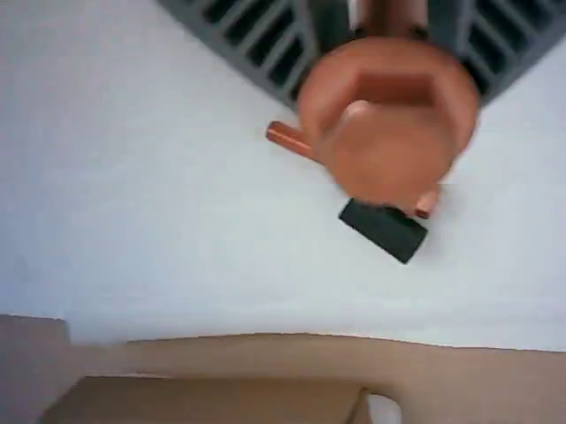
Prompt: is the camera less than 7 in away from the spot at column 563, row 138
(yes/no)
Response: no

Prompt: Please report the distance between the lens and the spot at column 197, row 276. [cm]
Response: It's roughly 31.7 cm from the lens.

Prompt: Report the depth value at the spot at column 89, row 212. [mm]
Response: 311 mm from the camera.

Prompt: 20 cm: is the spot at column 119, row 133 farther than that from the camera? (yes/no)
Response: yes

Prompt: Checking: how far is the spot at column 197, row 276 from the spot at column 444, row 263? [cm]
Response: 19.4 cm or so.

